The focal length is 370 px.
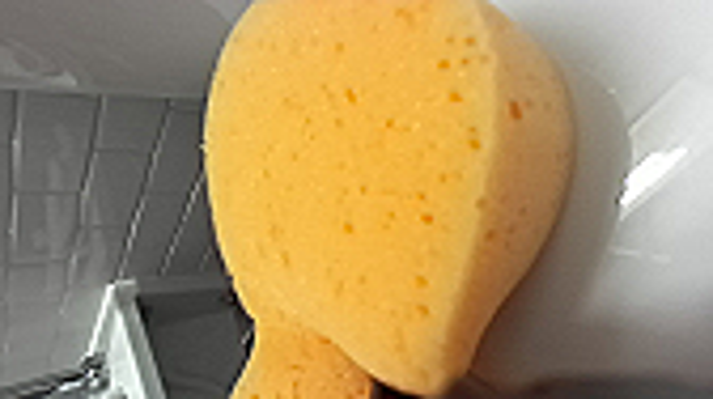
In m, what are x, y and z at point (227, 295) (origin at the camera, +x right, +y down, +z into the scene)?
(-0.285, 0.220, 0.883)

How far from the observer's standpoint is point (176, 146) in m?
0.566

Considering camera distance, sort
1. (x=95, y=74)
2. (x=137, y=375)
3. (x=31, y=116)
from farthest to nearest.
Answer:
(x=137, y=375) → (x=31, y=116) → (x=95, y=74)

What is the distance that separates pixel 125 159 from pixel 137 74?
0.969 ft

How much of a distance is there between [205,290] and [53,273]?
286 millimetres

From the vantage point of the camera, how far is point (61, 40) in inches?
9.29

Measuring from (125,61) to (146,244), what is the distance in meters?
0.491

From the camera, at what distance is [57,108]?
1.449ft

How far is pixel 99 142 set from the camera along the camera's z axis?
499 millimetres

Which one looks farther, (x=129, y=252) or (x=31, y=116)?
(x=129, y=252)

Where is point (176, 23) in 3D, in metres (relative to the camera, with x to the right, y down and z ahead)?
(-0.119, -0.125, 0.257)

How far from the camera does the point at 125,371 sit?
0.672 m

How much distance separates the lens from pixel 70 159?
493 mm

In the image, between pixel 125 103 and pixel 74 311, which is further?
pixel 74 311

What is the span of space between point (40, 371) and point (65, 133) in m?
0.620

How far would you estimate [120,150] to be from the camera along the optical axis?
0.524 m

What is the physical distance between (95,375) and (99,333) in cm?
8.3

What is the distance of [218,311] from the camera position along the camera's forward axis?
0.908 m

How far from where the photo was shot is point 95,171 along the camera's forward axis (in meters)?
0.527

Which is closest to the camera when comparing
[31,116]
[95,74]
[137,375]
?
[95,74]

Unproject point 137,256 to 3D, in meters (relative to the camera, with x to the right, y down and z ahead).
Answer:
(-0.391, 0.101, 0.693)

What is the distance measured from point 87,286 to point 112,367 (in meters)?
0.177

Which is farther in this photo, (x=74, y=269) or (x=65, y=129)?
(x=74, y=269)
